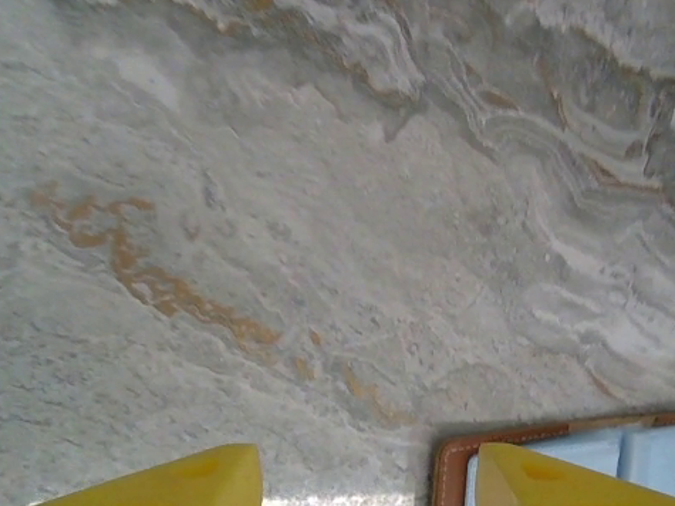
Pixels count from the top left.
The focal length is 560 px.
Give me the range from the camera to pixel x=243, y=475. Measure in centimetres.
8.1 centimetres
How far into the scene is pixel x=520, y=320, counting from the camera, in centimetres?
19.1 centimetres
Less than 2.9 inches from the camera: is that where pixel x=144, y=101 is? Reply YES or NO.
NO
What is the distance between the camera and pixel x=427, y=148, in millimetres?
173 millimetres
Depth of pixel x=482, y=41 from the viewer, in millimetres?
177 millimetres
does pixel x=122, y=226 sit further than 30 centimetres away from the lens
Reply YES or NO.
NO
